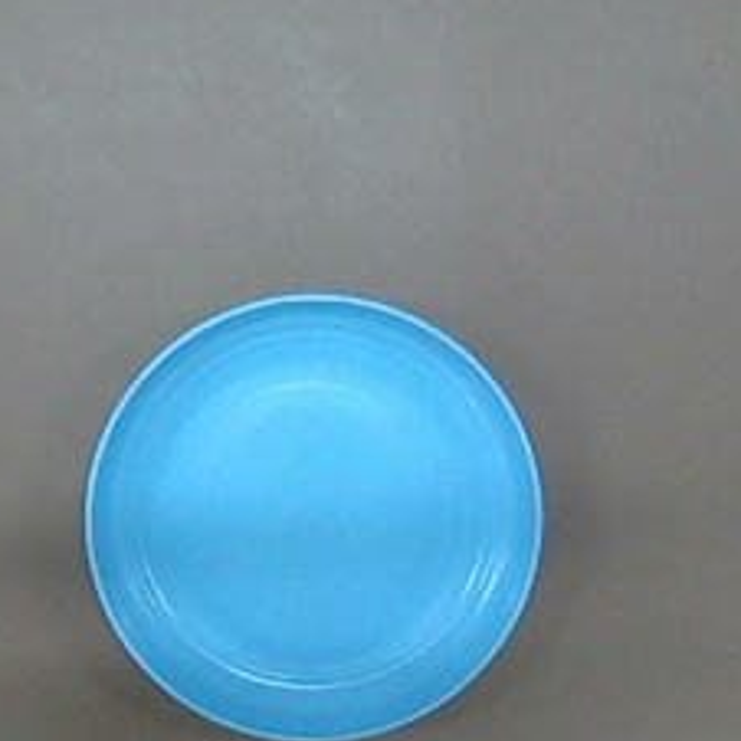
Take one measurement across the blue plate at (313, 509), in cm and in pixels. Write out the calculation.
True size ≈ 19.7 cm
Edge pixels: (86, 519), (539, 519)
Apparent size = 539 − 86 = 453 px
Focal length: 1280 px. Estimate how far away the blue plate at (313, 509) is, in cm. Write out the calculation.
Distance from the camera = focal length × true size ÷ apparent size = 1280 × 19.7 ÷ 453 = 55.7 cm
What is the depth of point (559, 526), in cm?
57.8
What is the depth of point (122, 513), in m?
0.561
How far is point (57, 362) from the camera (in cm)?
57.1
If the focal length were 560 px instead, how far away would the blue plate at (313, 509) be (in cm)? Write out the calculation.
Distance from the camera = focal length × true size ÷ apparent size = 560 × 19.7 ÷ 453 = 24.4 cm
